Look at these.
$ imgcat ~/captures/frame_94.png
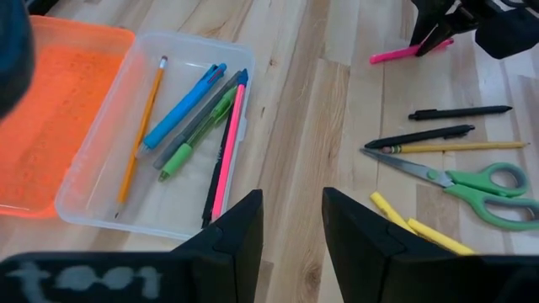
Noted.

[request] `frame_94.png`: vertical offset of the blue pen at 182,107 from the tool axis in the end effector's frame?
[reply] 0.4 cm up
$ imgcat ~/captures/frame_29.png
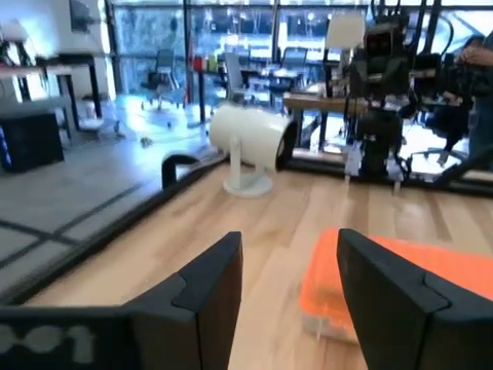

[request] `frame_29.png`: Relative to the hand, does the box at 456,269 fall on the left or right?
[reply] right
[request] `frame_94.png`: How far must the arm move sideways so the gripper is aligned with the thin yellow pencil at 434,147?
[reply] 17.5 cm to the right
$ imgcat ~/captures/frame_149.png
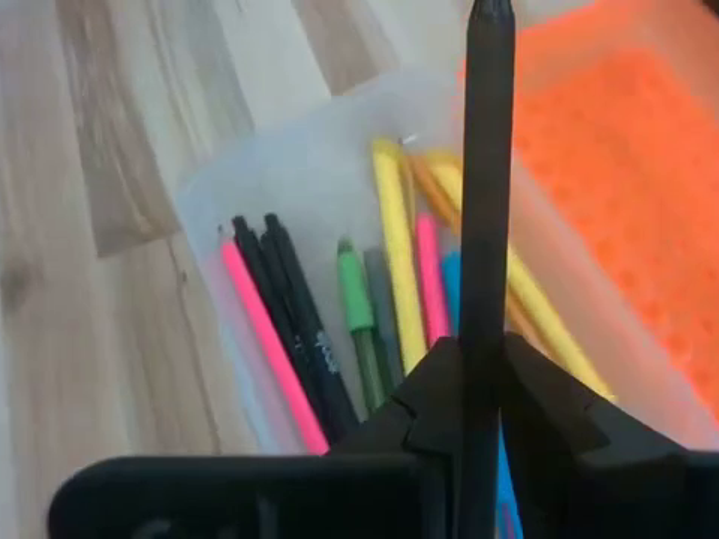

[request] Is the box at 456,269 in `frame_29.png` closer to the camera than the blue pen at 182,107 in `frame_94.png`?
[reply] no
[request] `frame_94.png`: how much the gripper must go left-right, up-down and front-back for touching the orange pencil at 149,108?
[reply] 14.1 cm to the left / 0.2 cm up / 19.3 cm forward
